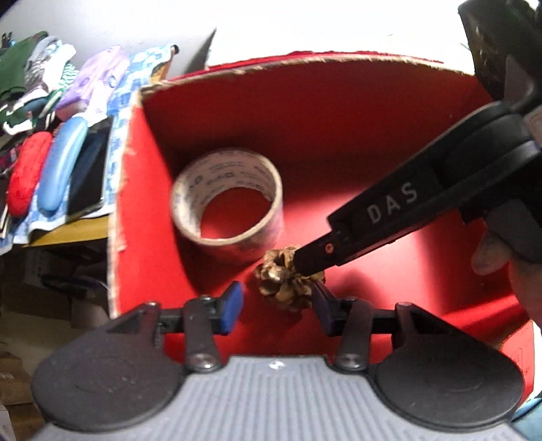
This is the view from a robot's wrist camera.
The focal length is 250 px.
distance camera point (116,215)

9.8 cm, roughly.

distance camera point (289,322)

19.9 cm, roughly.

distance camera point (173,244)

16.9 cm, roughly.

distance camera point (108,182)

27.4 cm, roughly.

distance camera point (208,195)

23.1 cm, roughly.

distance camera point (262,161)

18.5 cm, roughly.

